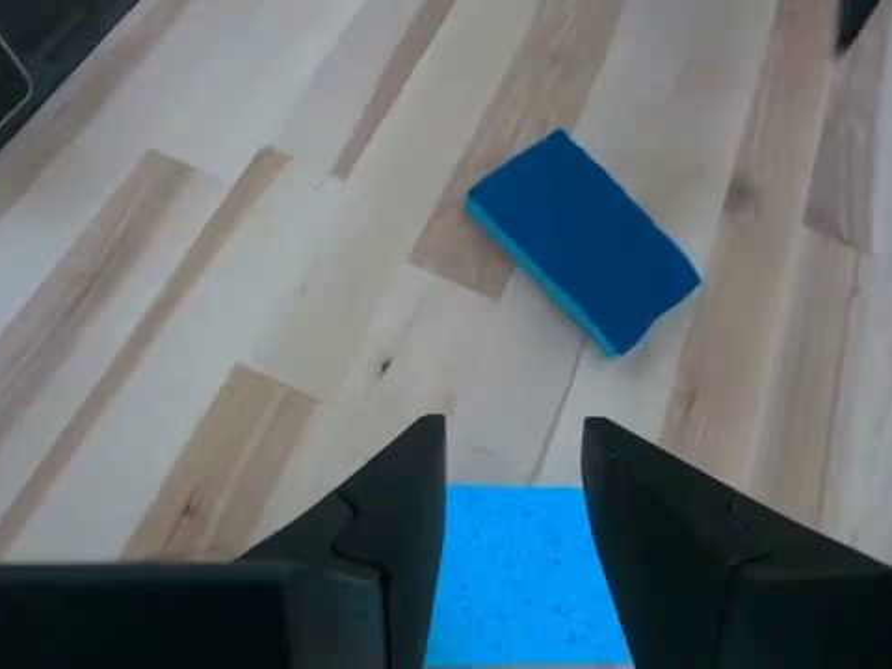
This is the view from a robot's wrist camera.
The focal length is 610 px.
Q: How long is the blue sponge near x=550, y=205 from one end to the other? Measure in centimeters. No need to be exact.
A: 10
